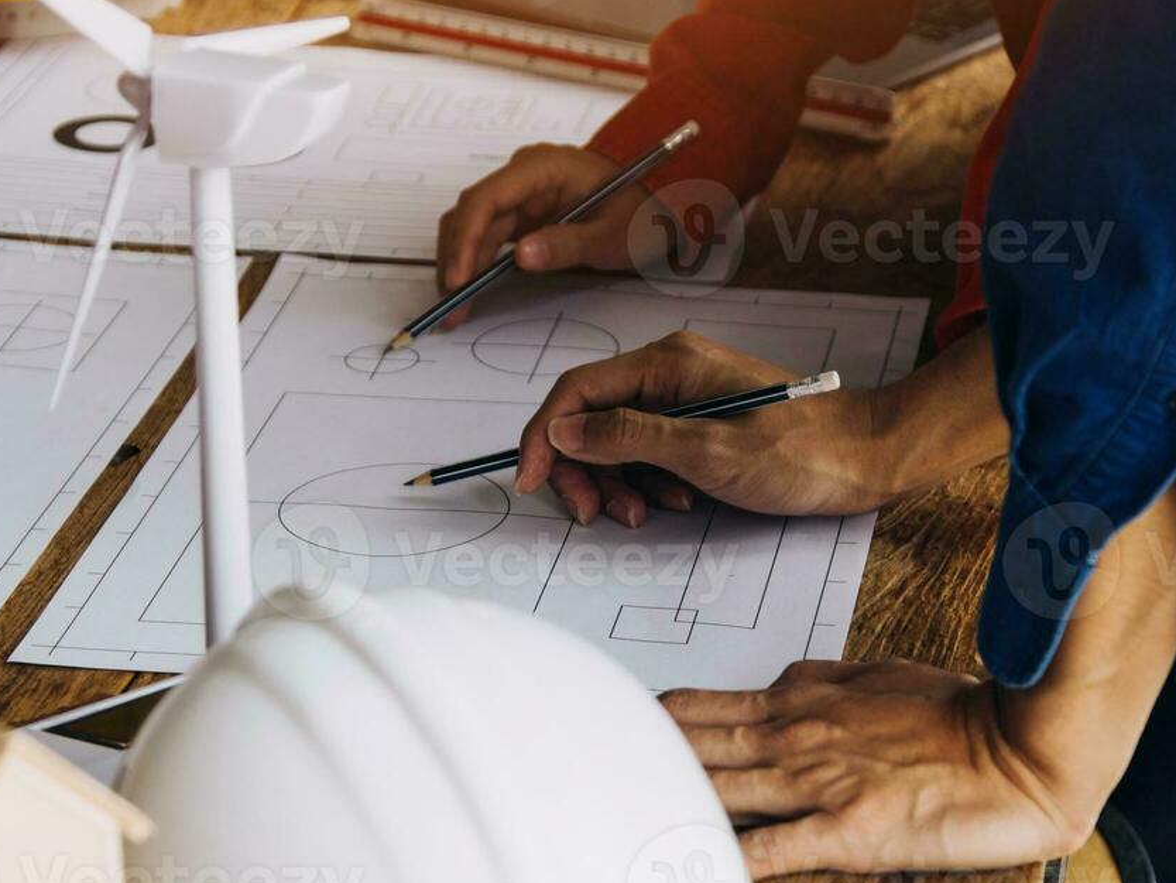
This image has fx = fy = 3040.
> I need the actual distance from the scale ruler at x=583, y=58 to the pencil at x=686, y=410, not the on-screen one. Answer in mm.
About 450 mm, straight-line.
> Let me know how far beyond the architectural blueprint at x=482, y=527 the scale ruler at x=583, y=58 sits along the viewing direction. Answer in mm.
Something like 427 mm.
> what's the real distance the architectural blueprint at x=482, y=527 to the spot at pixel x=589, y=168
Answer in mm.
About 268 mm, straight-line.
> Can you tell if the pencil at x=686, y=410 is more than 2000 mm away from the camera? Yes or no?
No.
